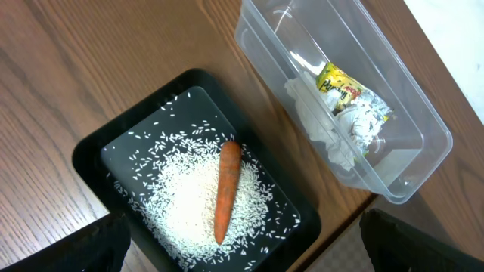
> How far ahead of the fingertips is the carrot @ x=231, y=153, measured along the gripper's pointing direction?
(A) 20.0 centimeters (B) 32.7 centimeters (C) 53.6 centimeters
A
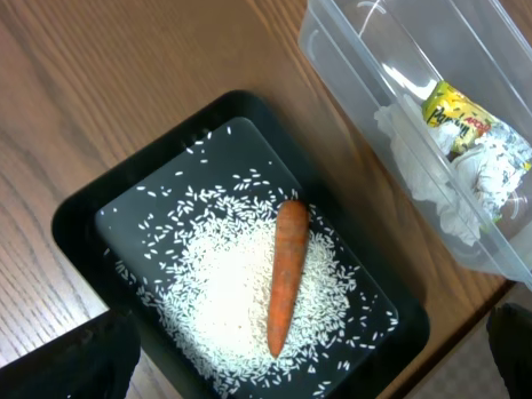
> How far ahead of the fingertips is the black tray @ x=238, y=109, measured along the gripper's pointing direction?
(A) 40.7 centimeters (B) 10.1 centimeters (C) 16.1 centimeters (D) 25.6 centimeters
D
